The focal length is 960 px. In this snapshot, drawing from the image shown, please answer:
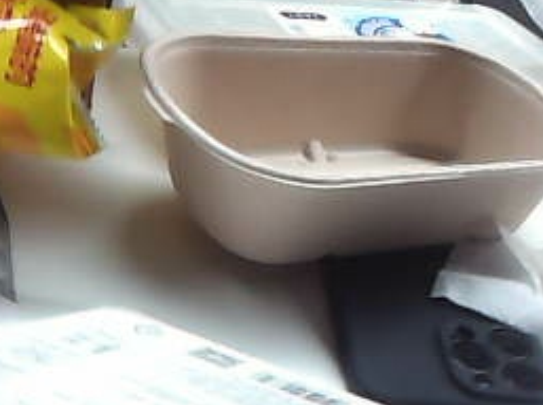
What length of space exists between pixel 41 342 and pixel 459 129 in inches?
9.99

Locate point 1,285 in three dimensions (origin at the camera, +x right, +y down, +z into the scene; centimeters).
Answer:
(-9.0, 2.9, 33.4)

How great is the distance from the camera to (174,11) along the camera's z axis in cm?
48.6

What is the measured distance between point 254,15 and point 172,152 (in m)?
0.16

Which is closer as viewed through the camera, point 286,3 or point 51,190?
point 51,190

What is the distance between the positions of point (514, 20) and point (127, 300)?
1.166 feet

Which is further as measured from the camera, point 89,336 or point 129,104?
point 129,104

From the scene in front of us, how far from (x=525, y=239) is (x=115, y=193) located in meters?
0.17

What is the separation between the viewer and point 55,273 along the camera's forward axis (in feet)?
1.14

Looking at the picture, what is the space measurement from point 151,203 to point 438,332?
130mm

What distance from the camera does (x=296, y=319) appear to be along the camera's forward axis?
1.154 feet

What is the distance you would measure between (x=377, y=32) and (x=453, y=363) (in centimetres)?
23.9

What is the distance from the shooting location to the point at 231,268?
1.215 ft

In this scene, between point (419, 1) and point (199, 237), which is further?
point (419, 1)

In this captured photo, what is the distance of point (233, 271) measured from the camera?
0.37 metres

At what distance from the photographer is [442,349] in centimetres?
33.6

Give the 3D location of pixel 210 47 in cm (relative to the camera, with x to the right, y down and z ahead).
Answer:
(-2.4, -6.2, 40.4)

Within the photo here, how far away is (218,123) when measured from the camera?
0.42 metres

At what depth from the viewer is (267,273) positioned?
37.3cm

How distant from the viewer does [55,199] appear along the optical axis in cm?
38.8

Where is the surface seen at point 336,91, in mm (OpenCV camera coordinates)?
(30, -50, 444)

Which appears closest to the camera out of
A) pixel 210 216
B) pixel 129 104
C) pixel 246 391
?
pixel 246 391

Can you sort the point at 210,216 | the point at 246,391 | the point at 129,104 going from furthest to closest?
the point at 129,104, the point at 210,216, the point at 246,391
